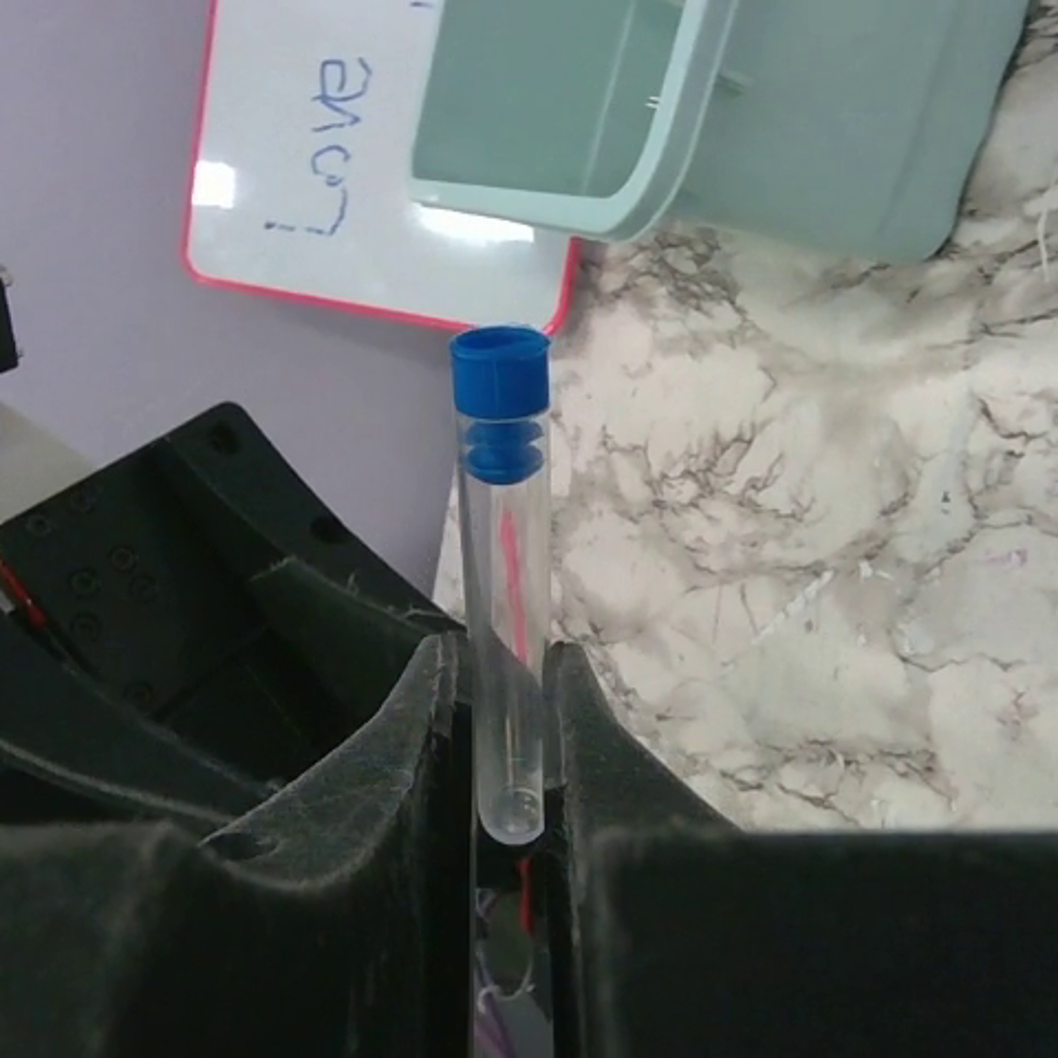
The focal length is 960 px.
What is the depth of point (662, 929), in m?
0.031
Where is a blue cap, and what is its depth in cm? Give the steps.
Location: (501, 353)
Edge pixels: (452, 373), (547, 373)
Apparent size = 547 - 452 = 95 px
Physical size ≈ 1.2 cm
Depth = focal length × physical size / apparent size = 960 × 1.2 / 95 = 12.1 cm
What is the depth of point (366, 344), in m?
0.814
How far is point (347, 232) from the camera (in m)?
0.651
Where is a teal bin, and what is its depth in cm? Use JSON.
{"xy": [781, 120], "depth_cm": 29.9}
